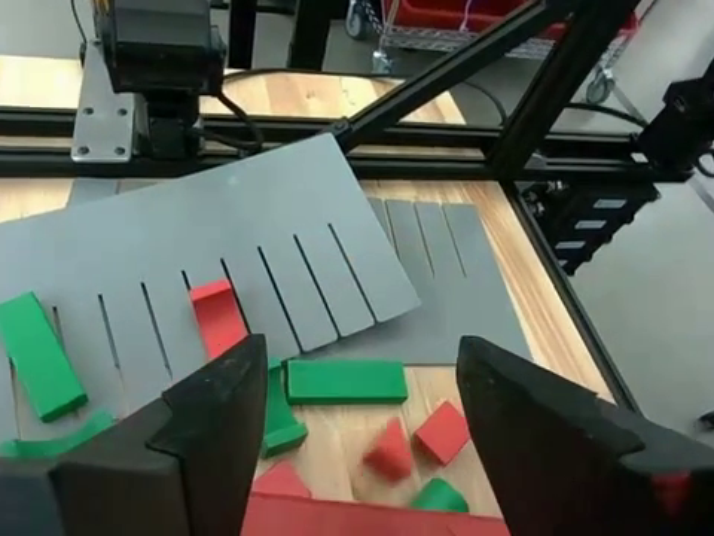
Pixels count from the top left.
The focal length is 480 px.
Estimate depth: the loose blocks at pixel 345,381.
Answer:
36 centimetres
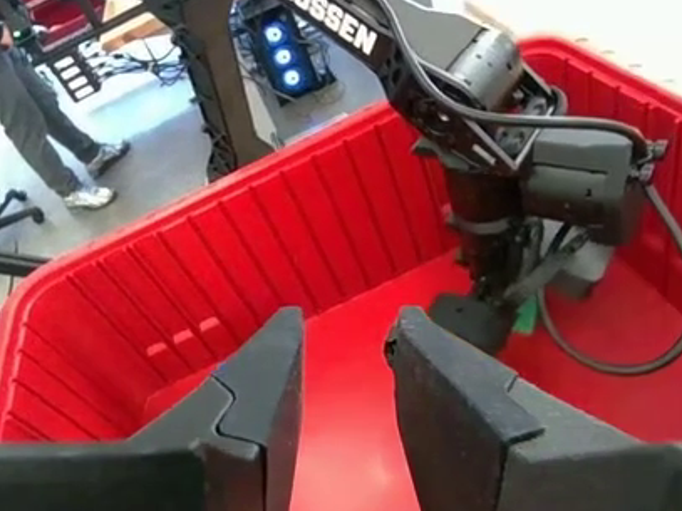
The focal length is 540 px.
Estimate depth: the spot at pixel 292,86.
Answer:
274 centimetres
